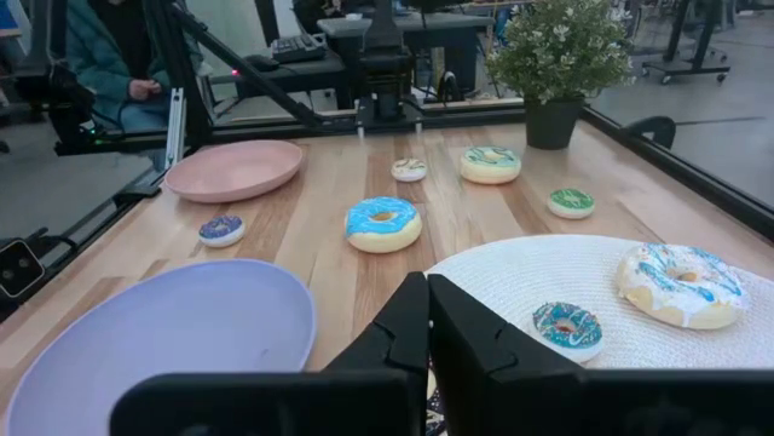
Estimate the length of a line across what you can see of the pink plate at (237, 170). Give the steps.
Real size: about 19.2 cm
Edges: (166, 184), (301, 160)
Apparent size = sqrt((301 - 166)^2 + (184 - 160)^2) = 137 px
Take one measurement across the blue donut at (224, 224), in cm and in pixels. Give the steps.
Real size: about 4.6 cm
Edges: (200, 236), (238, 217)
Apparent size = sqrt((238 - 200)^2 + (236 - 217)^2) = 42 px
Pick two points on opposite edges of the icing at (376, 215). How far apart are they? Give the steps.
Real size: about 7.2 cm
Edges: (347, 217), (415, 213)
Apparent size = sqrt((415 - 347)^2 + (217 - 213)^2) = 68 px
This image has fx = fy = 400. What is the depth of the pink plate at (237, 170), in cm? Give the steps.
Distance from the camera = focal length * real size / apparent size = 400 * 19.2 / 137 = 56.1 cm
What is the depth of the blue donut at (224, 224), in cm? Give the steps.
Distance from the camera = focal length * real size / apparent size = 400 * 4.6 / 42 = 43.8 cm
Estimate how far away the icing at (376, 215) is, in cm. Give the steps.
Distance from the camera = focal length * real size / apparent size = 400 * 7.2 / 68 = 42.4 cm
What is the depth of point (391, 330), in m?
0.073
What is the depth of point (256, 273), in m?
0.363
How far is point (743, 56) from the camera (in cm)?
424.6
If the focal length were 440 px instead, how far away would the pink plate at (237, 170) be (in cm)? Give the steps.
Distance from the camera = focal length * real size / apparent size = 440 * 19.2 / 137 = 61.7 cm
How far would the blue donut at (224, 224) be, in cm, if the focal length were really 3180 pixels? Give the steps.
Distance from the camera = focal length * real size / apparent size = 3180 * 4.6 / 42 = 348.3 cm
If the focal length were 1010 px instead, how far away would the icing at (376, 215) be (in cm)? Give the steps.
Distance from the camera = focal length * real size / apparent size = 1010 * 7.2 / 68 = 106.9 cm
